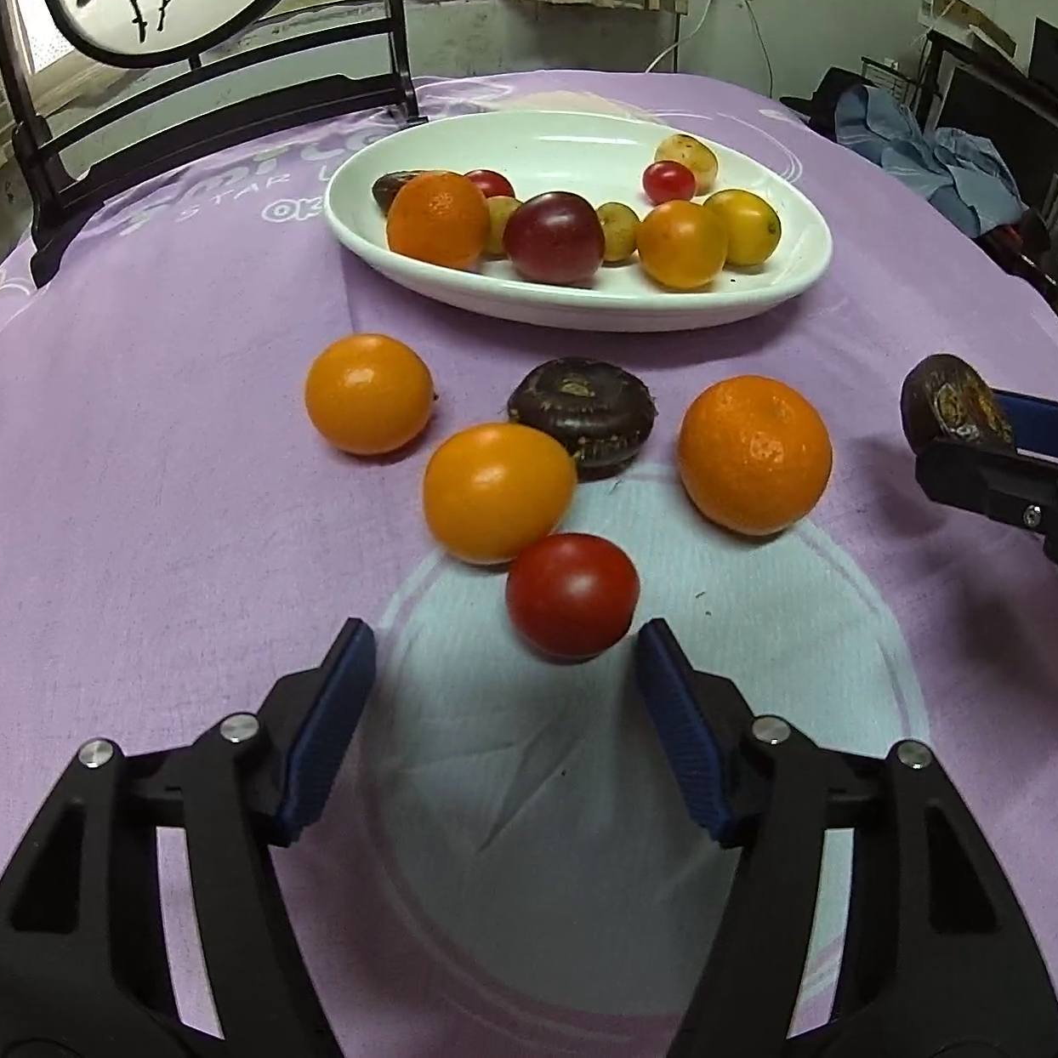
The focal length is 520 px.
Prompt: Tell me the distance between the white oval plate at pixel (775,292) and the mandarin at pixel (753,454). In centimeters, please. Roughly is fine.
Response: 8

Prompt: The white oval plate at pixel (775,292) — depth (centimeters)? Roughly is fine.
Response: 16

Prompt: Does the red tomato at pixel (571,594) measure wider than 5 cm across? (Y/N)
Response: N

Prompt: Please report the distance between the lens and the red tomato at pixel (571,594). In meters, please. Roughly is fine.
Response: 0.11

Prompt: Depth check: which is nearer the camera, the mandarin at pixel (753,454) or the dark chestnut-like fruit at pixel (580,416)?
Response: mandarin

